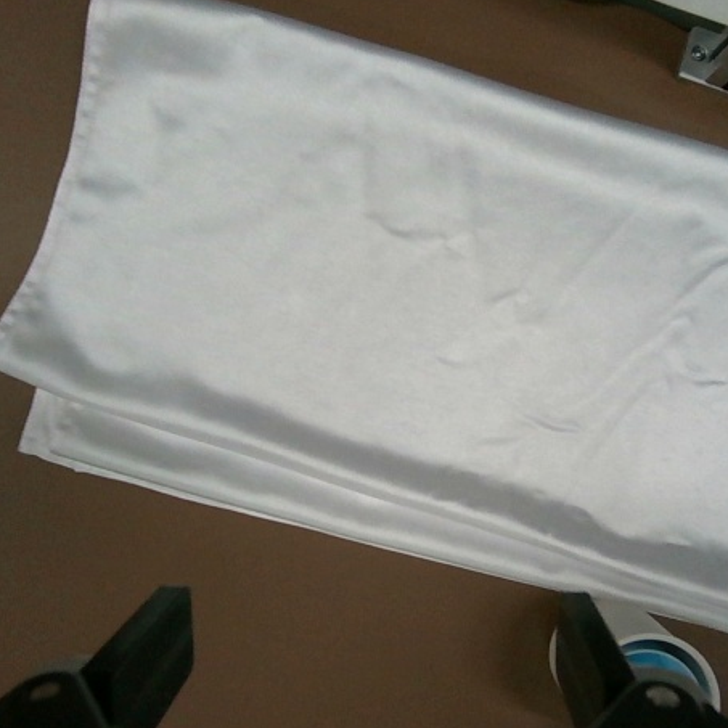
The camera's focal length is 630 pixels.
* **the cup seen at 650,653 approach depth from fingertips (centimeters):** 22.9
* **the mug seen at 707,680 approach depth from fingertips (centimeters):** 22.0
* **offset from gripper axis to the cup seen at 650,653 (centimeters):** 16.4 right; 13.4 down
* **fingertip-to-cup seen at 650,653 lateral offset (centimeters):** 16.4 right
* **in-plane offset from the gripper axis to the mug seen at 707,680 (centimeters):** 19.8 right; 14.8 down
